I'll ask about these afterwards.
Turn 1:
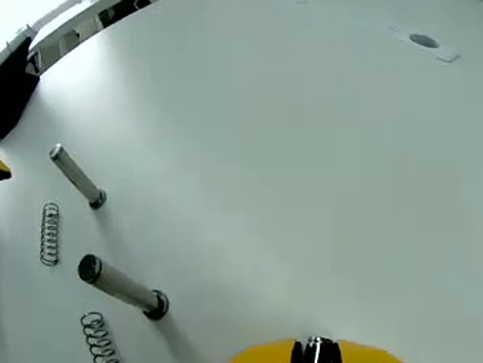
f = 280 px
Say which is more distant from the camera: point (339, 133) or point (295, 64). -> point (295, 64)
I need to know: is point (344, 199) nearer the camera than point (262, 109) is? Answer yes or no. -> yes
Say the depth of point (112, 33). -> about 529 millimetres
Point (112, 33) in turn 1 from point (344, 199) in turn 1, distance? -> about 630 millimetres
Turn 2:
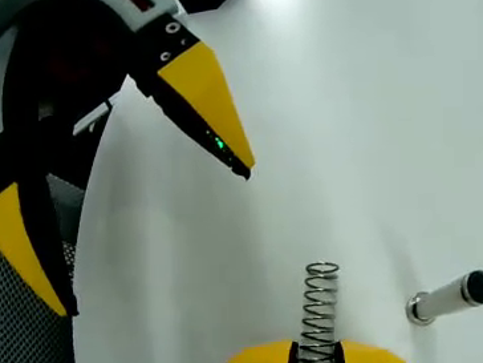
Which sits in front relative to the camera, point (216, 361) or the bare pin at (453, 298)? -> the bare pin at (453, 298)
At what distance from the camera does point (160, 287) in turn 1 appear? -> about 147 millimetres
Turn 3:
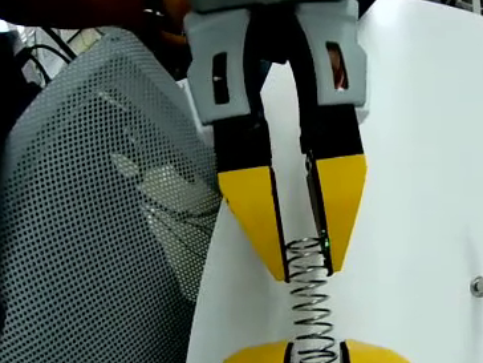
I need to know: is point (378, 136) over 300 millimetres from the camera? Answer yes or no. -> no
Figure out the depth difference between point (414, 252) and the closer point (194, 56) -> about 54 millimetres
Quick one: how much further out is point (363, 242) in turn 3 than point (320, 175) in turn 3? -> about 83 millimetres
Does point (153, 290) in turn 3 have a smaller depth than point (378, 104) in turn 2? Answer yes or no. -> no
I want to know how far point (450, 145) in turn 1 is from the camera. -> about 161 millimetres
